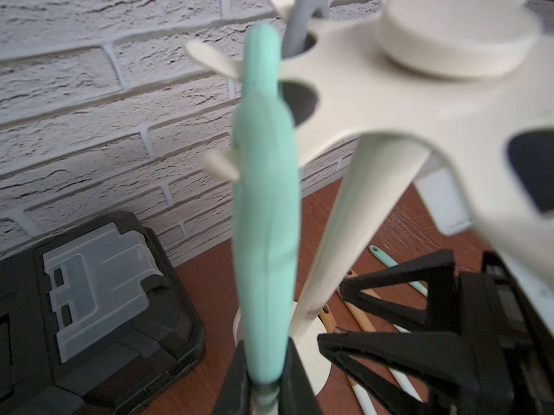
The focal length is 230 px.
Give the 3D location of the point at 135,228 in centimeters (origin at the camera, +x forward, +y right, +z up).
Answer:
(29.2, -18.4, -2.5)

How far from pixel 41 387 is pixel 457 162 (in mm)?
313

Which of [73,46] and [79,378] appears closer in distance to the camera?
[79,378]

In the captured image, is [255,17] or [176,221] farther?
[176,221]

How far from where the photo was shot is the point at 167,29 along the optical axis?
249mm

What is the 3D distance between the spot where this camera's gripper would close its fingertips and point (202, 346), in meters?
0.23

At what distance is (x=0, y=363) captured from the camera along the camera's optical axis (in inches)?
7.58

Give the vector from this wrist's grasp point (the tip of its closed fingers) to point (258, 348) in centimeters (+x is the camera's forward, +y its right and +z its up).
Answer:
(-3.3, 0.0, 1.8)

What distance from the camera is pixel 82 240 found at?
27.3 cm

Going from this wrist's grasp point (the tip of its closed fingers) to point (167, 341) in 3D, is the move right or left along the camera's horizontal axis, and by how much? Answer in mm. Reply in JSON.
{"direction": "left", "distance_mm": 108}

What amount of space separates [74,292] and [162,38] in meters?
0.27

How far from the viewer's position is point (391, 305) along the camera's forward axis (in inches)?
6.58

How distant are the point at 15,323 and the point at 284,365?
0.30 metres

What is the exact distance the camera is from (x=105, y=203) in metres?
0.32

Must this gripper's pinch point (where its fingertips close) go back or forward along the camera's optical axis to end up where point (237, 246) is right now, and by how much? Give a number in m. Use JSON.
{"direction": "back", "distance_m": 0.044}

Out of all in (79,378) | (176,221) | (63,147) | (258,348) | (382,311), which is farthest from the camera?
(176,221)

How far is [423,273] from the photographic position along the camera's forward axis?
139mm

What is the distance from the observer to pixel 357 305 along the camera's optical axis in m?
0.18

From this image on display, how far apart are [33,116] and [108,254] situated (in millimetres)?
151

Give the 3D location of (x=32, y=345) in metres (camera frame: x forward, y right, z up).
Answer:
(0.202, -0.228, -0.121)

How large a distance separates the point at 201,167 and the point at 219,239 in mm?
184

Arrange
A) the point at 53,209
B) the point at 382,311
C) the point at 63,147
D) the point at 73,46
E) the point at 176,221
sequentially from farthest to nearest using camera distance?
1. the point at 176,221
2. the point at 53,209
3. the point at 63,147
4. the point at 73,46
5. the point at 382,311

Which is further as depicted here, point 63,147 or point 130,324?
point 63,147

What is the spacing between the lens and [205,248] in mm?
496

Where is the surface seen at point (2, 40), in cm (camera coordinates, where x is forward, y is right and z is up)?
(18.8, -23.0, 13.2)

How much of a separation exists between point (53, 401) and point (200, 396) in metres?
0.20

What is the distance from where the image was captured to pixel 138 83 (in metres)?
0.26
